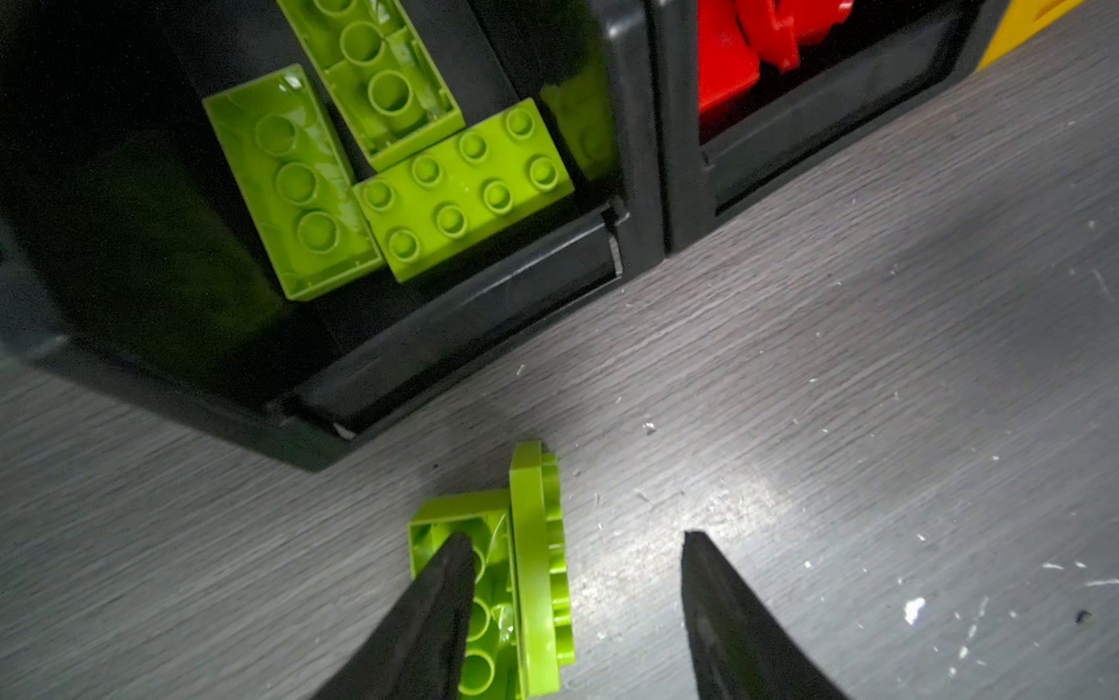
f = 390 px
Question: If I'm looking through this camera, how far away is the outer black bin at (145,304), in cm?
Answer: 8.2 cm

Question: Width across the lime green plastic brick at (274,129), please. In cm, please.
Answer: 3.3 cm

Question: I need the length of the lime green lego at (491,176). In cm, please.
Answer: 6.2 cm

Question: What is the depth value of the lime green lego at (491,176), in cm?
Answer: 12.3 cm

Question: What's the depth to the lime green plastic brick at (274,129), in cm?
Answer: 12.5 cm

